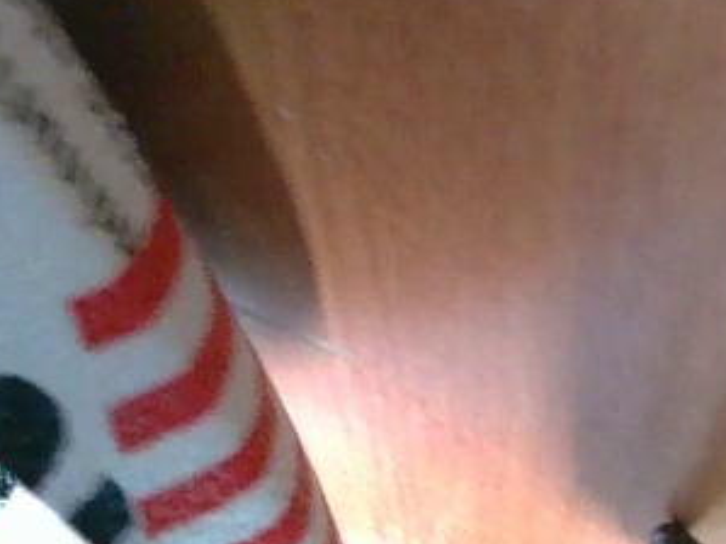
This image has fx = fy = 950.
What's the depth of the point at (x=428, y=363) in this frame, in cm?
About 9.4 cm
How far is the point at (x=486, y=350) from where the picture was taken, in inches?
About 3.4 in
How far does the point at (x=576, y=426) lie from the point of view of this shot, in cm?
About 8.6 cm
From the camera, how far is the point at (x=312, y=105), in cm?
About 7.2 cm
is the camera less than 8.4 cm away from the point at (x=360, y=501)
Nope
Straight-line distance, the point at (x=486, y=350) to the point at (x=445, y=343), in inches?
About 0.2 in
